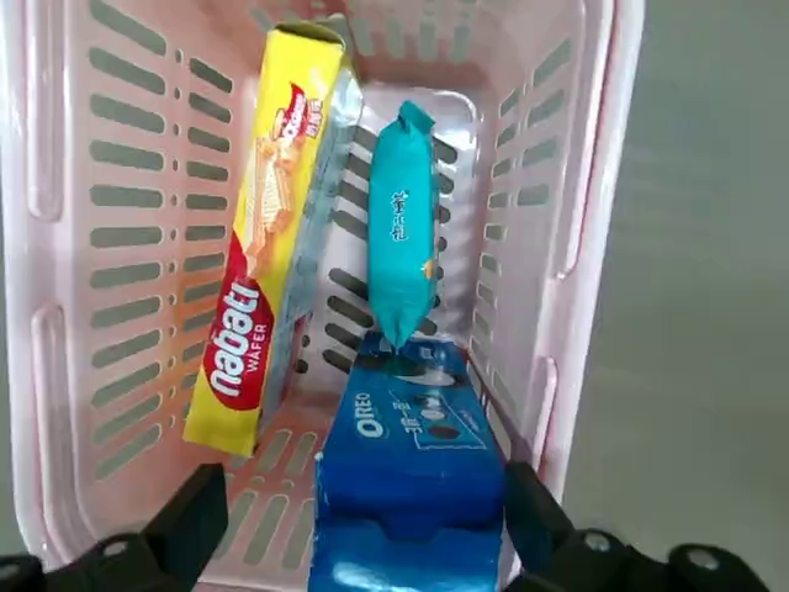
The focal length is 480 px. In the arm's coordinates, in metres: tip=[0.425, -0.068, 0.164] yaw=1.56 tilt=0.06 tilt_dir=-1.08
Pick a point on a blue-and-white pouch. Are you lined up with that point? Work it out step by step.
Blue-and-white pouch: at (413, 461)
Where the gripper would land: (369, 465)
Offset right in the image ≈ 0.015 m
Offset up in the image ≈ 0.006 m
Image right, in the arm's axes = (cos(yaw), sin(yaw)) = (cos(1.56), sin(1.56)) = (0.011, 1.000)
Image up, in the arm's axes = (-sin(yaw), cos(yaw)) = (-1.000, 0.011)
Move = offset right · image right + offset up · image up = 0.015 · (0.011, 1.000) + 0.006 · (-1.000, 0.011) = (-0.006, 0.015) m
Goal = tip + move = (0.425, -0.068) + (-0.006, 0.015) = (0.419, -0.053) m
Distance to move = √((-0.006)² + 0.015²) = 0.016 m
Lined up (within 0.02 m)? 0.016 < 0.02, so yes
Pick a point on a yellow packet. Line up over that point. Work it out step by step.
Yellow packet: at (273, 289)
Where the gripper would land: (369, 465)
Offset right in the image ≈ -0.051 m
Offset up in the image ≈ 0.049 m
Image right, in the arm's axes = (cos(yaw), sin(yaw)) = (cos(1.56), sin(1.56)) = (0.011, 1.000)
Image up, in the arm's axes = (-sin(yaw), cos(yaw)) = (-1.000, 0.011)
Move = offset right · image right + offset up · image up = -0.051 · (0.011, 1.000) + 0.049 · (-1.000, 0.011) = (-0.050, -0.050) m
Goal = tip + move = (0.425, -0.068) + (-0.050, -0.050) = (0.375, -0.118) m
Distance to move = √((-0.050)² + (-0.050)²) = 0.071 m
Already lined up (within 0.02 m)? 0.071 ≥ 0.02, so no
